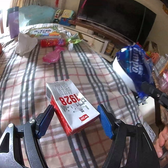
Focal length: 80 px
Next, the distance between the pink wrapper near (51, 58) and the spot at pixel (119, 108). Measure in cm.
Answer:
Around 21.3 centimeters, point to point.
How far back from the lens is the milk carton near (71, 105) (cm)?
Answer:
Approximately 9.9 centimeters.
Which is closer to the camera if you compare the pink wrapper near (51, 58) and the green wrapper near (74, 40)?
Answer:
The pink wrapper.
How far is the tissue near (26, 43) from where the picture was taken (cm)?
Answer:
Depth: 17.6 centimeters.
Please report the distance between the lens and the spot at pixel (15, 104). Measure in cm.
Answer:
Roughly 10.6 centimeters.
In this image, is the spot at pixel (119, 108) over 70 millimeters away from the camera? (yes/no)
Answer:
yes
